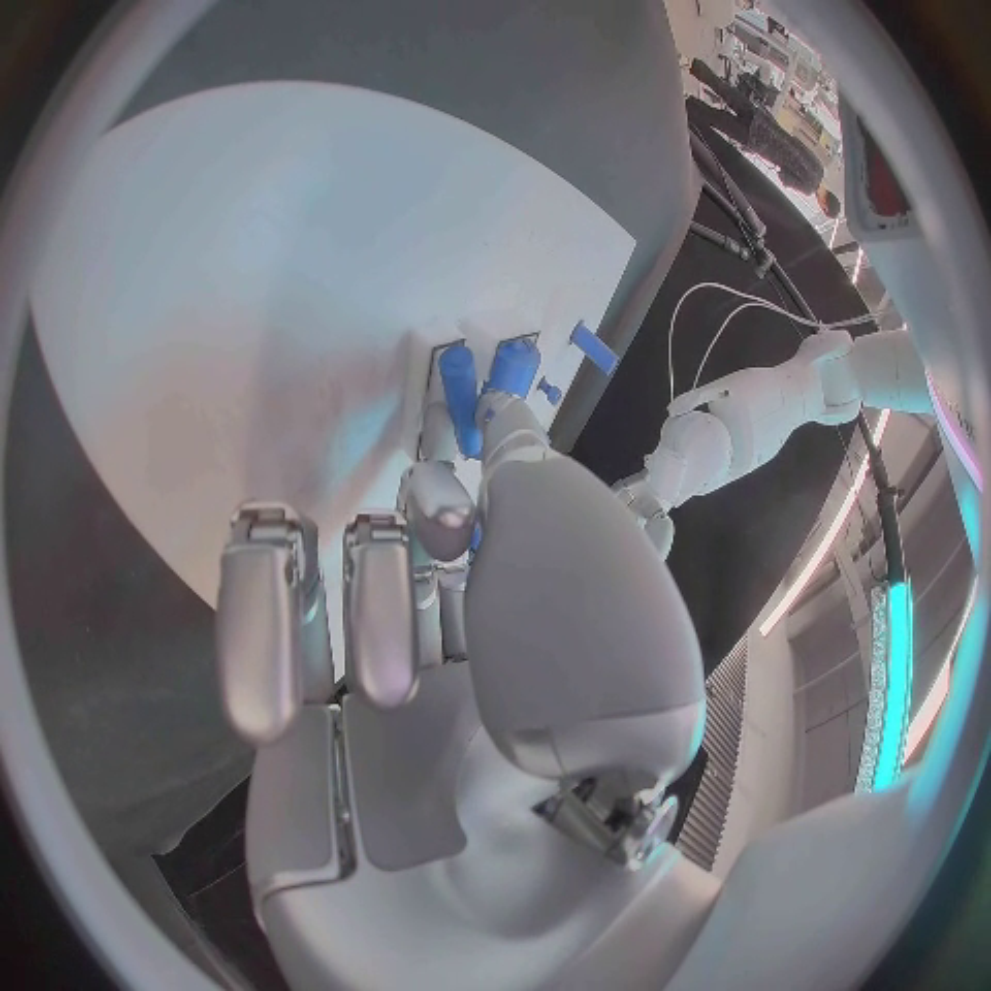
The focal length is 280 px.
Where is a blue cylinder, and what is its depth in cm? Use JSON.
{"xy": [583, 339], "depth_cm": 22.0}
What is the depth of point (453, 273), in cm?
10.3
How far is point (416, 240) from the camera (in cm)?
8.0
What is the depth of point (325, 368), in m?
0.084
